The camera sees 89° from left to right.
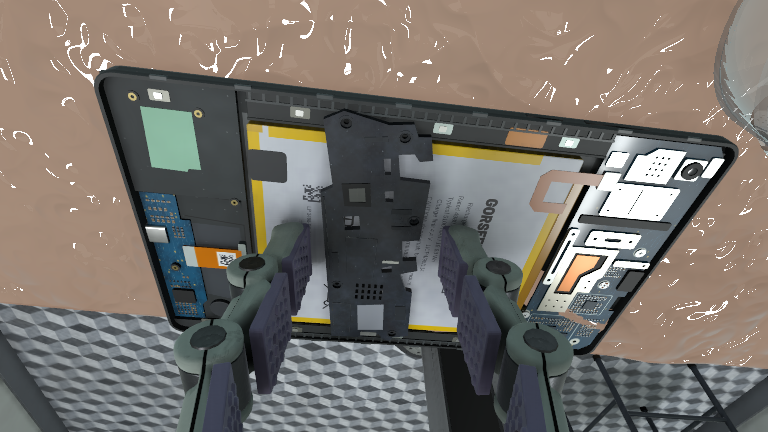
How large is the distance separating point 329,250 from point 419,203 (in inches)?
1.61

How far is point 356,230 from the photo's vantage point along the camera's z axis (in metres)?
0.148

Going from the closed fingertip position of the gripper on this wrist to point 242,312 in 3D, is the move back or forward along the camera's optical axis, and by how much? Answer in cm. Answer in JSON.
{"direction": "back", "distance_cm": 3.7}

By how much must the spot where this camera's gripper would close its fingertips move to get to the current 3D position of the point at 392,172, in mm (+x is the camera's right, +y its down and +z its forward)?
(6, -35, -5)

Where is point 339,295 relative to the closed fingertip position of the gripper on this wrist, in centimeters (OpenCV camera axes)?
(-1.6, 1.4, 3.2)

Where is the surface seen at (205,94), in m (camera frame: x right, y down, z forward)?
(-0.055, -0.037, 0.120)

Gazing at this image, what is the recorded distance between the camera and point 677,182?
0.465 feet

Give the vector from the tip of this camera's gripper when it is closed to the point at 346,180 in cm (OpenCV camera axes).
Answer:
(-1.0, -3.3, -0.3)

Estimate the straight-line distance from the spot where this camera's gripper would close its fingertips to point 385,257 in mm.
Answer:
19

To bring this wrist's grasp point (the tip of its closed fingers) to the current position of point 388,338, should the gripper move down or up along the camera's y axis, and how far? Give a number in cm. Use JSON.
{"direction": "down", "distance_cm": 3.9}

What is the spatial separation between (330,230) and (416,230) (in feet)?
0.107

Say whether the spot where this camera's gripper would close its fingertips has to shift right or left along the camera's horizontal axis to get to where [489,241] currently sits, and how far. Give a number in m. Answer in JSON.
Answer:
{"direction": "right", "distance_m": 0.045}

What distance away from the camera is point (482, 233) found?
153mm

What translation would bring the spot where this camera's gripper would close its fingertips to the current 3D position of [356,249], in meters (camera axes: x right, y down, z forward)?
(-0.008, -0.007, 0.015)

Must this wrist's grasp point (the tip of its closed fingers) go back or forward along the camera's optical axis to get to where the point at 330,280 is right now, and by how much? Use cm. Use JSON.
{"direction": "forward", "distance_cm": 2.6}

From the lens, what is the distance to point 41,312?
4.350ft

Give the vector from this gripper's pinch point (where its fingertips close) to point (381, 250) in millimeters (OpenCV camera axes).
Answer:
(2, -7, 16)

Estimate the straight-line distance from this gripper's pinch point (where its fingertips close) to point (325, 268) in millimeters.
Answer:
33

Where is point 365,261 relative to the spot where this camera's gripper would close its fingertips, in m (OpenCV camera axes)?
(-0.004, -0.002, 0.019)

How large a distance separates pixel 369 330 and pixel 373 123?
104mm
